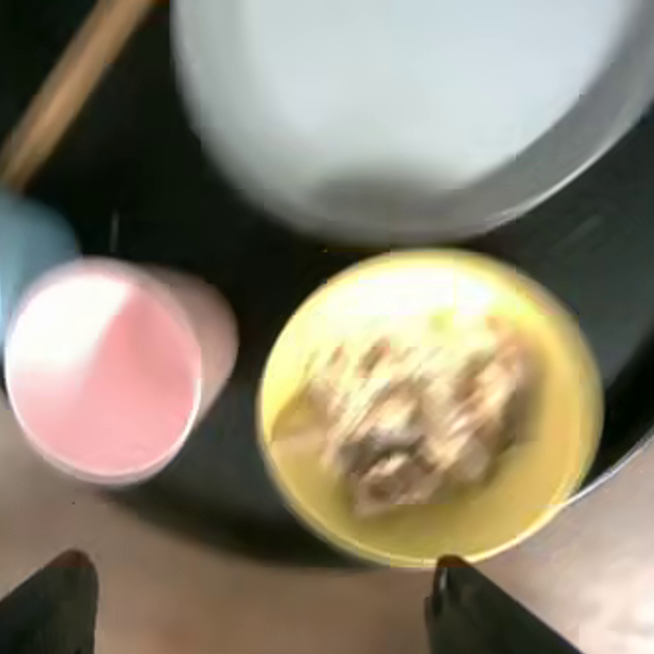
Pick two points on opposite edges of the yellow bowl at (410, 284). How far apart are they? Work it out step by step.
Actual span ~ 12.3 cm
Edge pixels: (430, 251), (430, 566)
Span in the image = 566 - 251 = 315 px
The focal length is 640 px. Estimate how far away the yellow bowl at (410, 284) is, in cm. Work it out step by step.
Distance = focal length * actual span / span in the image = 640 * 12.3 / 315 = 25.0 cm
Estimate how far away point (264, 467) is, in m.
0.314
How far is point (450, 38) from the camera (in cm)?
25.8
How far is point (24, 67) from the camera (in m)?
0.307
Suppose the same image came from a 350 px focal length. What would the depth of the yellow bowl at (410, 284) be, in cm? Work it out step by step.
Distance = focal length * actual span / span in the image = 350 * 12.3 / 315 = 13.7 cm
